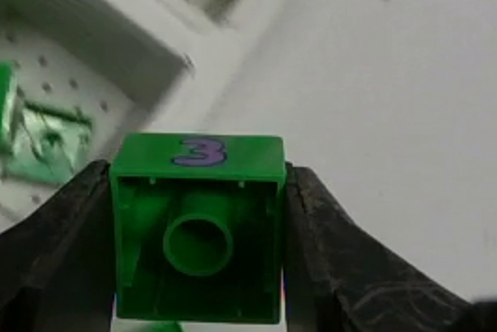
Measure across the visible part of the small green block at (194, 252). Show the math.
Actual span ≈ 3.5 cm
Opposite edges: (192, 319), (200, 135)
Span in the image = sqrt((200 - 192)^2 + (319 - 135)^2) = 184 px
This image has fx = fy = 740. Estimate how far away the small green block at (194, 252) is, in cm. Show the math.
Depth = focal length * actual span / span in the image = 740 * 3.5 / 184 = 14.1 cm
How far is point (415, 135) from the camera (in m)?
0.419
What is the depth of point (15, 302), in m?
0.079
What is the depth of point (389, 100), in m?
0.417
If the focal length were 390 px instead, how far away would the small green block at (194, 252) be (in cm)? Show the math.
Depth = focal length * actual span / span in the image = 390 * 3.5 / 184 = 7.4 cm
